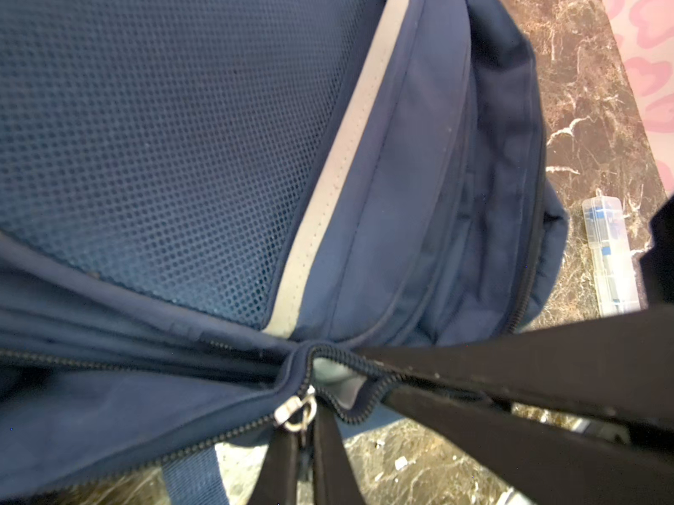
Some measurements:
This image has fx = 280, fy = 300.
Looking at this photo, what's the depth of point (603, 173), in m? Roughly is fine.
0.39 m
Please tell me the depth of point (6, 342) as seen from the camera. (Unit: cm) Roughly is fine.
6 cm
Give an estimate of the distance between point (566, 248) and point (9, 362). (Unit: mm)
413 mm
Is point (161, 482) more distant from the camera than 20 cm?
no
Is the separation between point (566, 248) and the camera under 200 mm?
no
